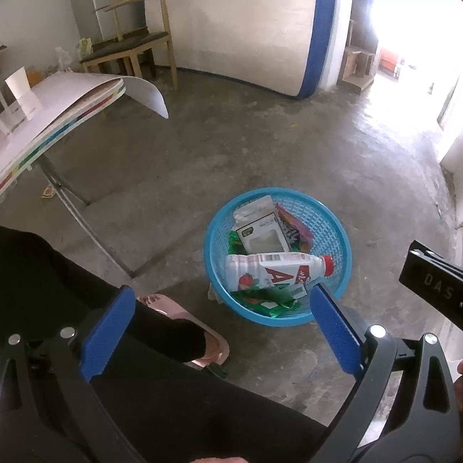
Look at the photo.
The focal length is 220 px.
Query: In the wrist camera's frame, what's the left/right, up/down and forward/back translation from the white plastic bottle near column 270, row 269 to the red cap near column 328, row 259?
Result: right: 4.7 in; up: 0.4 in; forward: 0.8 in
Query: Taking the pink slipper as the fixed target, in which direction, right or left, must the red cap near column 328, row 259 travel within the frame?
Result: left
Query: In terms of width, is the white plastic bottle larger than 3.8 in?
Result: no
